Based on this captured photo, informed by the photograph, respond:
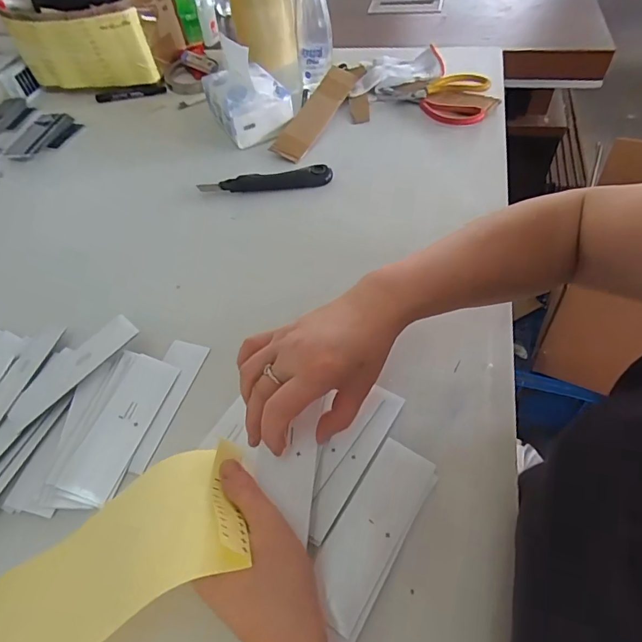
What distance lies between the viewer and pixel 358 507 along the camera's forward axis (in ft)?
1.101

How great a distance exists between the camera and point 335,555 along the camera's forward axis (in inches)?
12.51

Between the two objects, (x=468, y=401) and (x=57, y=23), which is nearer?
(x=468, y=401)

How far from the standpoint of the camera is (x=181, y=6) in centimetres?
84.7

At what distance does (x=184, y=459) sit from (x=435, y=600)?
207 millimetres

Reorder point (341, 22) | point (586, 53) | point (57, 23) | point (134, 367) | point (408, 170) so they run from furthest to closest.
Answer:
point (341, 22) > point (586, 53) > point (57, 23) > point (408, 170) > point (134, 367)

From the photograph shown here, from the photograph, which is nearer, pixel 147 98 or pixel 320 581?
pixel 320 581

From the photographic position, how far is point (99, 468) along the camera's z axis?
1.229 ft

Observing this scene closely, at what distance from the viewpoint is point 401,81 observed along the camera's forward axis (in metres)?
0.715

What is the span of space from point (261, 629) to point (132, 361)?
277 millimetres

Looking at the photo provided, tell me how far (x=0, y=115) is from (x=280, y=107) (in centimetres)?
53.5

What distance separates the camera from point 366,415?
14.95 inches

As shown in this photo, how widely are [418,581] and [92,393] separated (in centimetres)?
32.6

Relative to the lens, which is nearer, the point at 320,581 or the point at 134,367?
the point at 320,581

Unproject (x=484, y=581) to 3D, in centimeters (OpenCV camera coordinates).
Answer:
(11.9, 18.9, 31.4)

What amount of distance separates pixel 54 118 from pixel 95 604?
0.769 meters

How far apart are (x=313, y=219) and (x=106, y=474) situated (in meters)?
0.369

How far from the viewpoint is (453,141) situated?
63.1cm

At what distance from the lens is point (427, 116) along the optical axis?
0.660 metres

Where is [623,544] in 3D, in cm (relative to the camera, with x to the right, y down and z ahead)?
(15.0, 11.1, 21.6)

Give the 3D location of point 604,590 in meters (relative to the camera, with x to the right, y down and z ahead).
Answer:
(0.139, 0.132, 0.212)

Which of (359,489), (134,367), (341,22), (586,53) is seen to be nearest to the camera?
(359,489)

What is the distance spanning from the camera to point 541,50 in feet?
2.567
